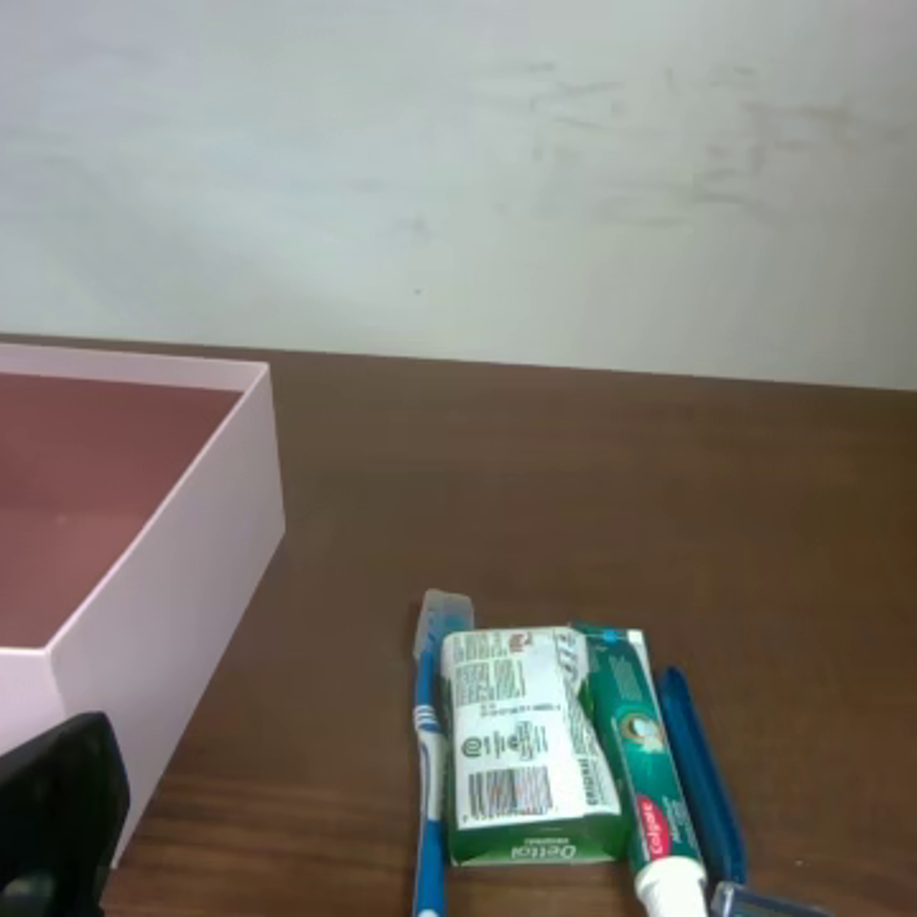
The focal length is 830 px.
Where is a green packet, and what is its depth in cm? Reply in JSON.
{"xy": [533, 803], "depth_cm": 25.3}
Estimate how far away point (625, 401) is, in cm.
58.6
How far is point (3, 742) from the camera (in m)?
0.232
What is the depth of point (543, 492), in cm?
47.1
